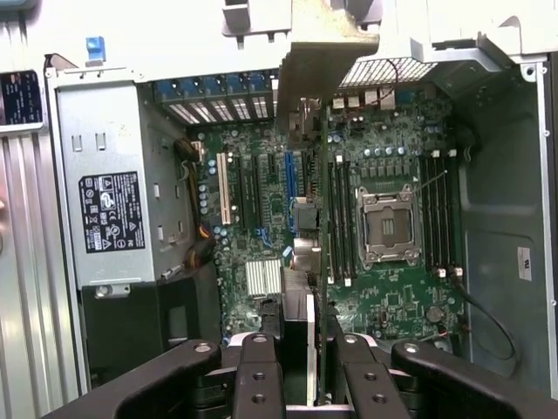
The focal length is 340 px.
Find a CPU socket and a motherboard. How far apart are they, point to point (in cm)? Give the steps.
CPU socket: pixel (388, 230), depth ≈ 42.3 cm
Motherboard: pixel (392, 185), depth ≈ 42.2 cm
Offset in the image plane ≈ 5.6 cm
Depth offset = 42.3 − 42.2 = 0.1 cm
Distance = √(offset in the image plane² + depth offset²) = √(5.6² + 0.1²) = 5.6 cm
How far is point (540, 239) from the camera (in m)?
0.29
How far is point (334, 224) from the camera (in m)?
0.42
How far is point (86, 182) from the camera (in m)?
0.28
